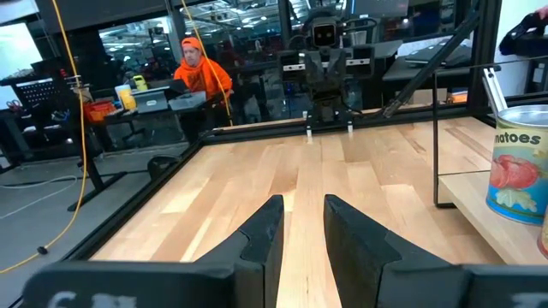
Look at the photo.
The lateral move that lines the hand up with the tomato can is 0.209m right.
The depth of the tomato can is 0.250m.
